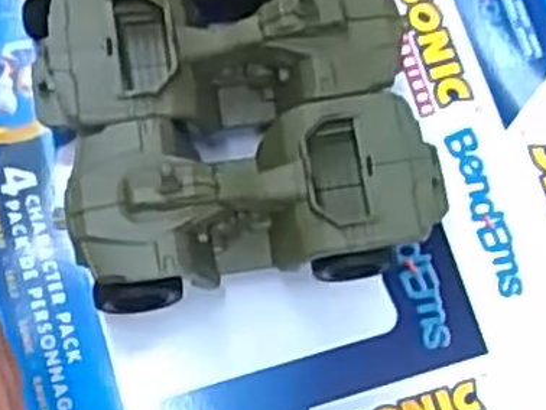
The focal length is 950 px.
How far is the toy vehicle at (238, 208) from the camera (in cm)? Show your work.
Edges: (67, 228), (441, 167)
Physical size ≈ 19.3 cm
Size in pixels = √((441 − 67)² + (228 − 167)²) = 379 px
Distance from the camera = focal length × physical size ÷ size in pixels = 950 × 19.3 ÷ 379 = 48.4 cm
